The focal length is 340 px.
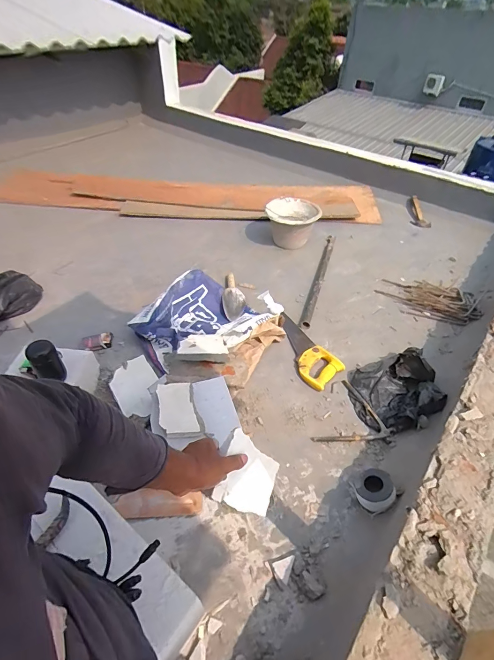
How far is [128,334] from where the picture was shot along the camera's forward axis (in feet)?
3.900

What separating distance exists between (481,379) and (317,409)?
1.386ft

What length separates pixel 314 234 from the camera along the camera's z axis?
1606 mm

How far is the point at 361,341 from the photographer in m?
1.202

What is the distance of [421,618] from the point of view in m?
0.537

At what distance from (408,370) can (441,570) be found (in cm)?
58.9

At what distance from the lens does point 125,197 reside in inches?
72.63

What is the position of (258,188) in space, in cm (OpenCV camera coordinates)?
(6.0, -76.9, 187.3)

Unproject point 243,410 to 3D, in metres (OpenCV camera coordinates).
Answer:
(-0.010, 0.232, 0.985)

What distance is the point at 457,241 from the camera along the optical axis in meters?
1.628

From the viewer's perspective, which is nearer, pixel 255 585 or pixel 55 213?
pixel 255 585

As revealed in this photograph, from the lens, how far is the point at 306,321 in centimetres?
122.5

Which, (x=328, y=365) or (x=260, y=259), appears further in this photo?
(x=260, y=259)

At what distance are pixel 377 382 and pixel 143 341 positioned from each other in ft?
2.487

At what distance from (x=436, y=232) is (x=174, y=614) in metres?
1.823

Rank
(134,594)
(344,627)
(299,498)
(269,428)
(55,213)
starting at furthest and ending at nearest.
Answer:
1. (55,213)
2. (269,428)
3. (299,498)
4. (344,627)
5. (134,594)

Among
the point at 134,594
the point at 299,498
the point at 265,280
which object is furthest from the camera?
the point at 265,280

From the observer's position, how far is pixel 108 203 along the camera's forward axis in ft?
5.982

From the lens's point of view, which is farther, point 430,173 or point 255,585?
point 430,173

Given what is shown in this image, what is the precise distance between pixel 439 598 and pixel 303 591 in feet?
0.823

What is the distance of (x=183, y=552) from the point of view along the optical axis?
737 mm

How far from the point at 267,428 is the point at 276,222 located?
99.2 cm

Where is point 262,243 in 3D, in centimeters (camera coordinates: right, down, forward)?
(7.2, -41.0, 162.5)
